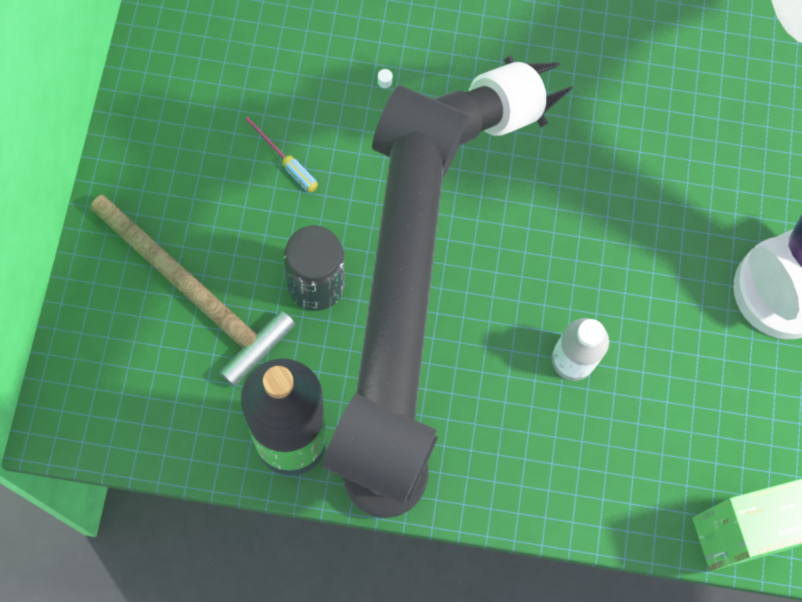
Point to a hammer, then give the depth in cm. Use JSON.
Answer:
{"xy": [199, 295], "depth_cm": 158.2}

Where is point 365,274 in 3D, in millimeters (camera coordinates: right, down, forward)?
(-47, -34, 1626)

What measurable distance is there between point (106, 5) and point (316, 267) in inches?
19.40

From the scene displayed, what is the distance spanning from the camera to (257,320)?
63.03 inches

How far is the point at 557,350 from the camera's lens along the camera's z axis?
5.111 ft

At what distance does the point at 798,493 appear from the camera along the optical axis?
139.8cm

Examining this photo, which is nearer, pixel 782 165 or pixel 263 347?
pixel 263 347

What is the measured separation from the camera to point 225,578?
2.109 m

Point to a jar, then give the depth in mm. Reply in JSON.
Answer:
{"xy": [315, 267], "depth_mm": 1490}

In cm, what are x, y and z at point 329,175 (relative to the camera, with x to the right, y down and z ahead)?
(-9.6, -16.8, 166.7)

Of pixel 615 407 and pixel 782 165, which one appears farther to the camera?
pixel 782 165

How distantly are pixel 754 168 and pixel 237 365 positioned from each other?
2.451ft

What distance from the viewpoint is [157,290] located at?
1.608 metres

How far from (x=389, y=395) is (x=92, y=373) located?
0.533 meters

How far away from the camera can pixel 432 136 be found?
1369 millimetres

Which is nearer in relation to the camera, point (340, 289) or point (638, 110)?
point (340, 289)

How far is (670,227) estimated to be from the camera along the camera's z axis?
1.664 metres

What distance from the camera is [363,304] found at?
1.613 meters

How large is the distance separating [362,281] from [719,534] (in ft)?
1.786
